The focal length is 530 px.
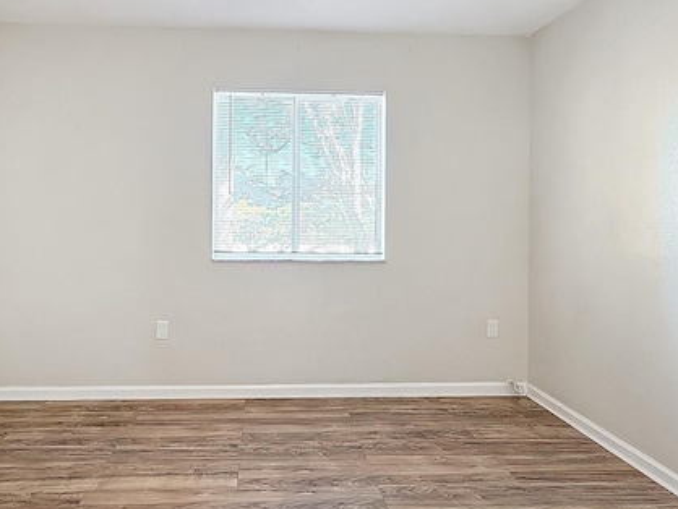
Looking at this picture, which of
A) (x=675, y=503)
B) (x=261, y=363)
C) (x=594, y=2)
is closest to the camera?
(x=675, y=503)

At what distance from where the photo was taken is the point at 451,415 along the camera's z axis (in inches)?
139

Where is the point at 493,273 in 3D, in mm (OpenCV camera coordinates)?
(1073, 121, 3901)

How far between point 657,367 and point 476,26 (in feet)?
7.52

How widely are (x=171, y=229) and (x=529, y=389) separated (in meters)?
2.73

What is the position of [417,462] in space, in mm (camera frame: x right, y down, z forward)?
(388, 1062, 2857)

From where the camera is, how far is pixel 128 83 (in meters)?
3.41

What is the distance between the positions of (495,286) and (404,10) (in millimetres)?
1971

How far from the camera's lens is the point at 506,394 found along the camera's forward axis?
3953 mm

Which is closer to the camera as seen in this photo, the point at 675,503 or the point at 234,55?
the point at 675,503

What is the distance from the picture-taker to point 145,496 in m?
2.37

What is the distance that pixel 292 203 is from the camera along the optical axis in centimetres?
368

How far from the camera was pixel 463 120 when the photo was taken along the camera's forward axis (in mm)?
3792

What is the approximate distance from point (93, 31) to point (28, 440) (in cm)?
261

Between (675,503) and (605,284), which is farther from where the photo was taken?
(605,284)

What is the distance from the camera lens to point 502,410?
12.0 ft

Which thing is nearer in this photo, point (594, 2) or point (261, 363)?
point (594, 2)

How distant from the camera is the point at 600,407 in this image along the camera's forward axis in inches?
126

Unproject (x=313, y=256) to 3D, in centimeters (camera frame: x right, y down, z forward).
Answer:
(-19, 1, 371)

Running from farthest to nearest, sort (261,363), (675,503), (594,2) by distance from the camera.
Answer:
1. (261,363)
2. (594,2)
3. (675,503)

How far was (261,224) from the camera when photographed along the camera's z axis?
144 inches

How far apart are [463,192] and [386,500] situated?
2150mm

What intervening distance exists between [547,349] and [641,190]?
1319mm
